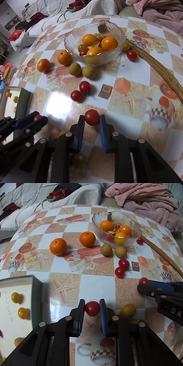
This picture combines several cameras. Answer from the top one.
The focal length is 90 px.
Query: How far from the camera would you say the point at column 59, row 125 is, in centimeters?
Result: 15 cm.
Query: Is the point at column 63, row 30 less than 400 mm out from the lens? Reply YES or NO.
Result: YES.
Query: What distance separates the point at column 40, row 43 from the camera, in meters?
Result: 0.30 m.
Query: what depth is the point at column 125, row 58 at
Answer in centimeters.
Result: 17 cm.
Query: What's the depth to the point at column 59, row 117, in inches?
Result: 6 in.
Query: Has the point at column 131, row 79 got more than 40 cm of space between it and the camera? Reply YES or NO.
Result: NO.
